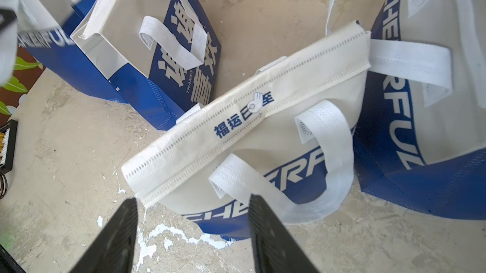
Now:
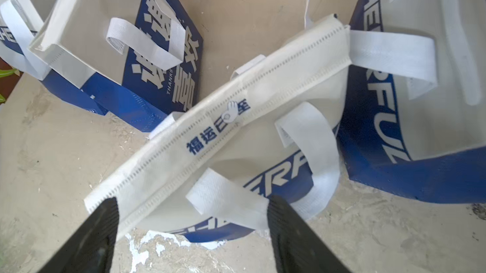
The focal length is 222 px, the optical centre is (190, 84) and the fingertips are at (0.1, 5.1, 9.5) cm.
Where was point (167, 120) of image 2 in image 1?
[193, 109]
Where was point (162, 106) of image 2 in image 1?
[181, 103]
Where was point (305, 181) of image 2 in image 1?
[319, 181]
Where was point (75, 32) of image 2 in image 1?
[114, 24]
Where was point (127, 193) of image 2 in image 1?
[159, 164]
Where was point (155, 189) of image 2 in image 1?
[184, 165]
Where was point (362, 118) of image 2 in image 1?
[378, 127]
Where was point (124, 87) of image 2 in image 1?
[150, 81]
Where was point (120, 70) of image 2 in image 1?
[148, 64]
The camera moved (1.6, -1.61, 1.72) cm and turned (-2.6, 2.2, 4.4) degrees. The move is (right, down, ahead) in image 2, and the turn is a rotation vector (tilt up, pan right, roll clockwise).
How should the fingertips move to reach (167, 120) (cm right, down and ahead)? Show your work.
Match in image 1: (193, 109)
Lens distortion: small
With the camera's turn undone = (193, 109) rotated by (2.6, -2.2, -4.4) degrees = (186, 99)
Shift in y = 99 - 120 = -21 px
Pixels from centre = 99 - 84 = 15 px
Depth = (focal length * move down - pixels from centre * move ahead) / shift = (222 * (-1.61) - 15 * 1.72) / (-21) = (-357.42 - 25.8) / (-21) = -383.22 / (-21) = 18.2 cm
Right of the camera: about -2.0 cm
Down from the camera: about 2.8 cm
From the fingertips = (right, down, depth) - fingertips = (-2.0, 2.8, 18.2) - (0.1, 5.1, 9.5) = (-2.1, -2.3, 8.7) cm
Would the fingertips close on that exact spot? no
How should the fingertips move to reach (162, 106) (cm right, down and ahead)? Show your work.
Match in image 1: (181, 103)
Lens distortion: small
With the camera's turn undone = (181, 103) rotated by (2.6, -2.2, -4.4) degrees = (174, 94)
Shift in x = 174 - 162 = 12 px
Pixels from centre = 174 - 190 = -16 px
Depth = (focal length * move right - pixels from centre * move ahead) / shift = (222 * 1.6 - (-16) * 1.72) / 12 = (355.2 - (-27.52)) / 12 = 382.72 / 12 = 31.9 cm
Right of the camera: about -4.1 cm
Down from the camera: about 3.0 cm
From the fingertips = (right, down, depth) - fingertips = (-4.1, 3.0, 31.9) - (0.1, 5.1, 9.5) = (-4.2, -2.1, 22.4) cm
Would the fingertips close on that exact spot? no
